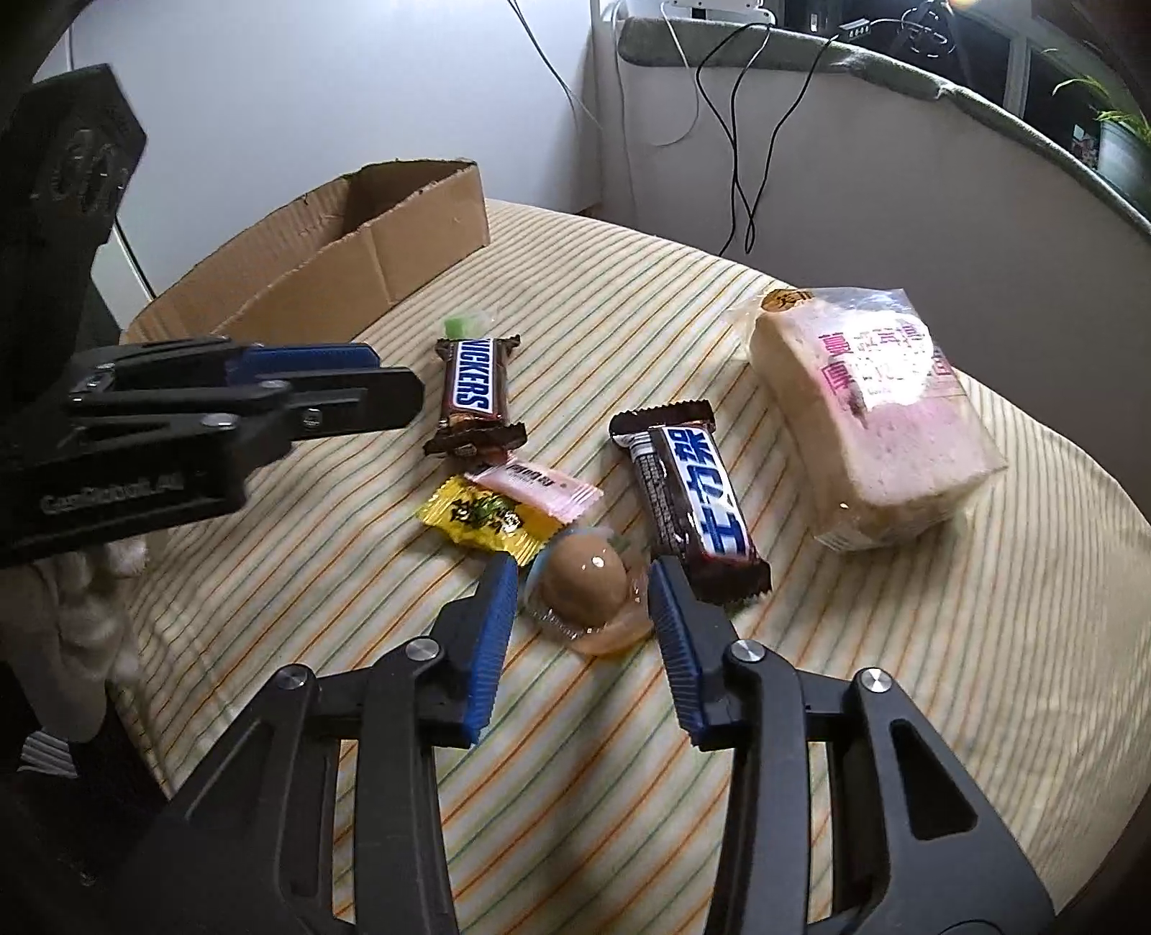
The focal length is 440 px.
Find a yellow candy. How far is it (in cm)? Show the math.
Position in the image: (485, 521)
Edges: (476, 550), (501, 494)
Size in the image = √((501 − 476)² + (550 − 494)²) = 61 px
Actual size ≈ 2.2 cm
Distance = focal length × actual size / size in the image = 440 × 2.2 / 61 = 15.9 cm
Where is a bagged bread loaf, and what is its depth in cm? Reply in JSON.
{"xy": [874, 418], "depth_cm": 13.4}
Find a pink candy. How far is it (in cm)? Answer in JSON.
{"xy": [537, 485], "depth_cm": 15.3}
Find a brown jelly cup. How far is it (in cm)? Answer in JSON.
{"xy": [586, 584], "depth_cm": 12.9}
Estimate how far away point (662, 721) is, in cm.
11.1
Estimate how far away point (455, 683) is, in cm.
7.0
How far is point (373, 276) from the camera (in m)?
0.221
